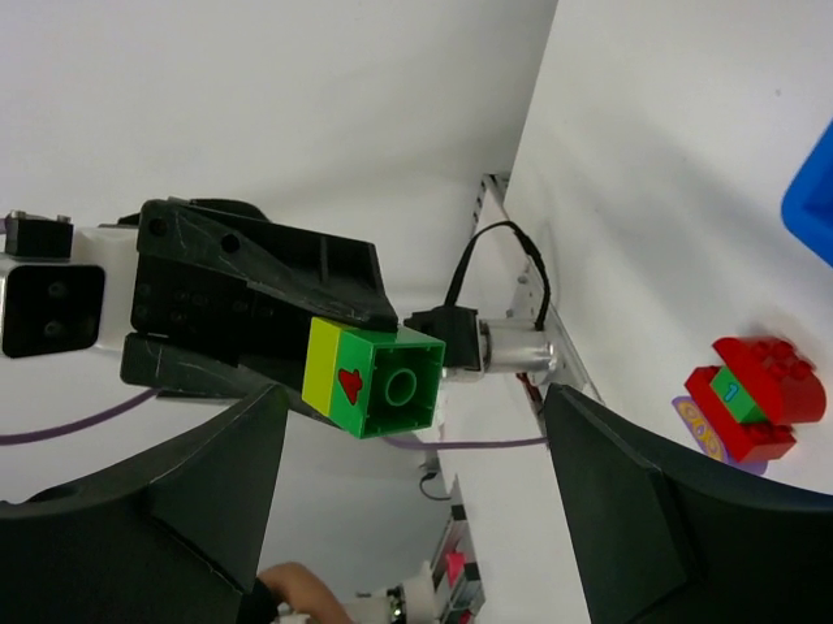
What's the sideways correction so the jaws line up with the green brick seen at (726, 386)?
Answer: 192 millimeters to the right
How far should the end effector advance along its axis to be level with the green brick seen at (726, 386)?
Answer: about 93 millimeters
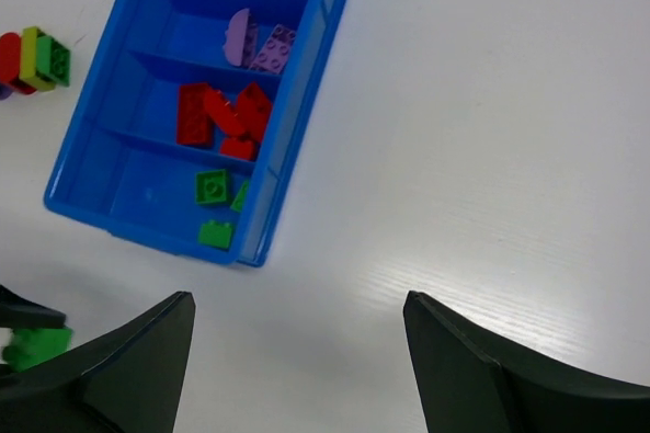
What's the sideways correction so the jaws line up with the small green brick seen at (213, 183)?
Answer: 87 millimeters to the left
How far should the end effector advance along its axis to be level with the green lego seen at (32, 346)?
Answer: about 40 millimeters
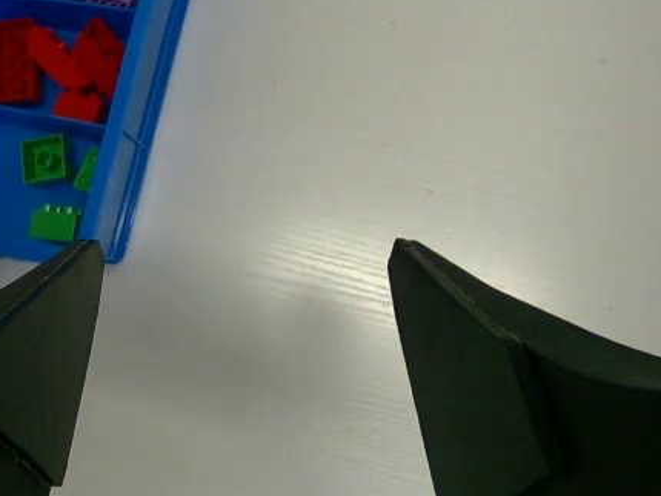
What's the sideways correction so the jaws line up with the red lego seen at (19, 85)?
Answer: 169 millimeters to the left
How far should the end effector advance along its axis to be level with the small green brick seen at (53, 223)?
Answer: about 157 millimeters
